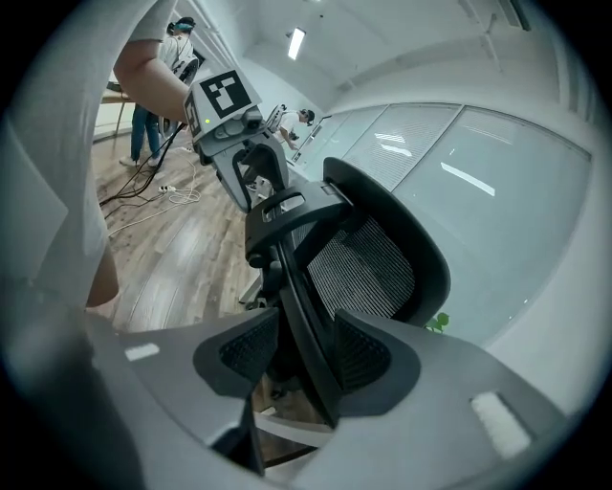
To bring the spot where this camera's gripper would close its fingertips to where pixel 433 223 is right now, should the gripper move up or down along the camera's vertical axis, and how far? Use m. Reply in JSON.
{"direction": "up", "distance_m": 0.173}

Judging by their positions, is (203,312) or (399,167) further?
(399,167)

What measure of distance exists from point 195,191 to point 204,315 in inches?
63.93

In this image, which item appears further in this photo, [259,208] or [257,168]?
[257,168]

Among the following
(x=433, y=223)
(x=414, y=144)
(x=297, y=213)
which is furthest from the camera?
(x=414, y=144)

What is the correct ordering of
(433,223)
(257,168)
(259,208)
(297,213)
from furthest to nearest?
(433,223)
(257,168)
(259,208)
(297,213)

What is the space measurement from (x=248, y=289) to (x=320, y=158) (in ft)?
8.560

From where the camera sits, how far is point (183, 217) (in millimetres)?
1225

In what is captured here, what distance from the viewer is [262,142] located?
0.621 feet

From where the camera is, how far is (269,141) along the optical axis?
0.639 feet

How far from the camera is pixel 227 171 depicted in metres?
0.180

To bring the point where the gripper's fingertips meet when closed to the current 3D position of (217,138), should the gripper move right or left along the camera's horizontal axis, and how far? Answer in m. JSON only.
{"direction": "left", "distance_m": 0.118}

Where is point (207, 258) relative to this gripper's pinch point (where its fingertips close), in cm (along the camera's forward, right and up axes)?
(104.6, -91.1, -10.2)

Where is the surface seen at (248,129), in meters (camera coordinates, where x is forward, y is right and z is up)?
(0.174, -0.089, 0.167)

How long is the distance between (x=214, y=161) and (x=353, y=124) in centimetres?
289.9

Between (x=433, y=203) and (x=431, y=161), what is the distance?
1.361 ft

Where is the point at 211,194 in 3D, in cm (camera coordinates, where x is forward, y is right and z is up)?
(182.4, -140.4, 68.6)

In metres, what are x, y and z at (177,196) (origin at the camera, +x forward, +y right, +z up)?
(1.320, -1.544, 0.533)

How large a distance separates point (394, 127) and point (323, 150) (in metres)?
1.567

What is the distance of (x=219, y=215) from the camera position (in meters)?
1.651

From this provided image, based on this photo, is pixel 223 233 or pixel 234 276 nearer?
pixel 234 276

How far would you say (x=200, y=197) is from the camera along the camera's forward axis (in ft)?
5.276

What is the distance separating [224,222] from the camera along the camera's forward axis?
1639 millimetres

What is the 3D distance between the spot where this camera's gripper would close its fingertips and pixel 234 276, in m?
1.349

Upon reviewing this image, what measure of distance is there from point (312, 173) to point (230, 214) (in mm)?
1646

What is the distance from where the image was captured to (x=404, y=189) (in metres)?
1.017

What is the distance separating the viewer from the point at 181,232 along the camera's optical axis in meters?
1.112
